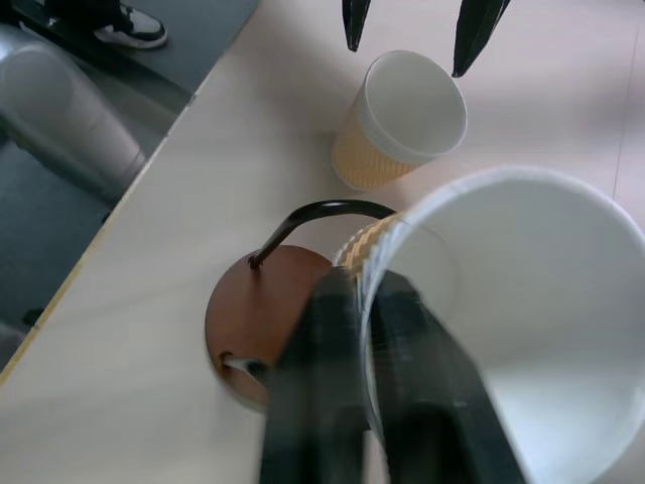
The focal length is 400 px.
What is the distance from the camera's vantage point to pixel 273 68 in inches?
12.56

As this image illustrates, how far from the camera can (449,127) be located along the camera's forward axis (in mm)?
257

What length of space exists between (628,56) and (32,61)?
26.22 inches

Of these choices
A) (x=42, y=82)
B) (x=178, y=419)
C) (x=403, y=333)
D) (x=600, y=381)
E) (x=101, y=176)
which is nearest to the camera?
(x=403, y=333)

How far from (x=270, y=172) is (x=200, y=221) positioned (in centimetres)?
6.4

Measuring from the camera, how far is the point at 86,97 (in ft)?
1.283

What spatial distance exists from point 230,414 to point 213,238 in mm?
112

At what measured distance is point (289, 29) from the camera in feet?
1.096

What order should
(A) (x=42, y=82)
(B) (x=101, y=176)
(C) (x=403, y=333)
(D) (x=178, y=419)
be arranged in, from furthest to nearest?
(B) (x=101, y=176)
(A) (x=42, y=82)
(D) (x=178, y=419)
(C) (x=403, y=333)

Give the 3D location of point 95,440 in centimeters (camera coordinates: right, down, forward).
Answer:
(-12.6, 10.9, 21.8)

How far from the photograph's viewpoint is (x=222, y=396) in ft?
0.799

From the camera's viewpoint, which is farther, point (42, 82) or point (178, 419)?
point (42, 82)

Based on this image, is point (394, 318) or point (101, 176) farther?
point (101, 176)

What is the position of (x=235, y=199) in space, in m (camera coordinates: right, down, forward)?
(-0.060, -0.031, 0.279)

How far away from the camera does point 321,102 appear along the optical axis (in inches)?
12.81

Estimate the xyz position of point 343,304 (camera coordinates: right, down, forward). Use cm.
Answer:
(0.4, 1.1, 7.1)

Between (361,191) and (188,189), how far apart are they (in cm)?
13.0

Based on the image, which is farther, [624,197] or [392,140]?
[624,197]

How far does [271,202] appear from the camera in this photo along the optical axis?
0.943ft

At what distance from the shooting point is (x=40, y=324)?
0.225m

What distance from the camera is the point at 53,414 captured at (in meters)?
0.215

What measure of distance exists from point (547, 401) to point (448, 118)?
20.0 centimetres

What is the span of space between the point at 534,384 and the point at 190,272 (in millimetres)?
206
